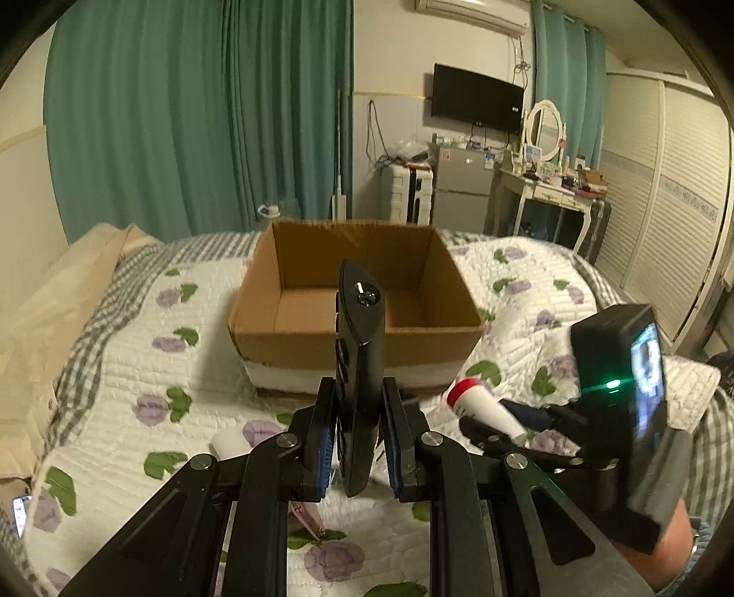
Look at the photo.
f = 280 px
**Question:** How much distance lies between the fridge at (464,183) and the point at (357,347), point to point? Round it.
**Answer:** around 73 inches

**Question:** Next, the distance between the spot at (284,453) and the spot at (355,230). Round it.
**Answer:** around 13 inches

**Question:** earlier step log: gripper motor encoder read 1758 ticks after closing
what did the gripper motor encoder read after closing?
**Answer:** 1758 ticks

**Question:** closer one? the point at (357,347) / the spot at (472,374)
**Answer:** the point at (357,347)

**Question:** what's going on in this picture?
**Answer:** a black gripper holds a long dark object above a bed with an open cardboard box on it, in a bedroom with green curtains.

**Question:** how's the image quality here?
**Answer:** a bit soft and grainy, with wide-angle distortion

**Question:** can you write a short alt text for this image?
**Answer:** a gripper holding a slim black item near a cardboard box on a bed.

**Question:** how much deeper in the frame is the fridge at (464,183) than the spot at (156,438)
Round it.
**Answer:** around 54 inches

